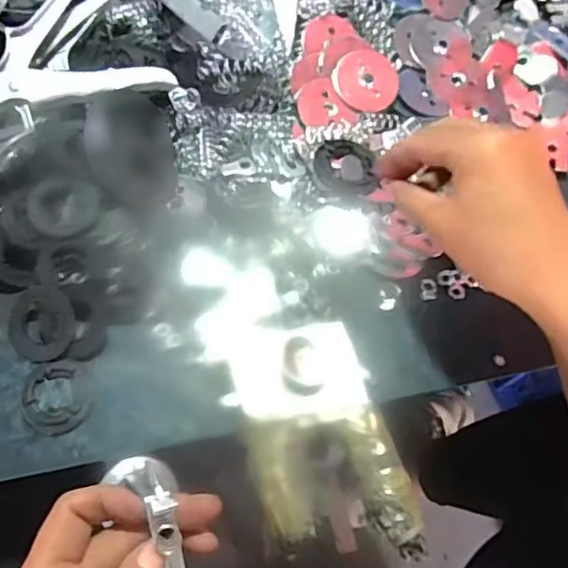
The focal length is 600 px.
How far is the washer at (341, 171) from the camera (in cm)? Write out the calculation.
Opposite edges: (312, 168), (374, 168)
Actual size ≈ 4.3 cm
Size in pixels = 374 − 312 = 62 px
Distance = focal length × actual size / size in pixels = 600 × 4.3 / 62 = 41.6 cm
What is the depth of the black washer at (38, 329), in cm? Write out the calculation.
Opposite edges: (41, 286), (41, 363)
Actual size ≈ 5.0 cm
Size in pixels = 363 − 286 = 77 px
Distance = focal length × actual size / size in pixels = 600 × 5.0 / 77 = 39.0 cm
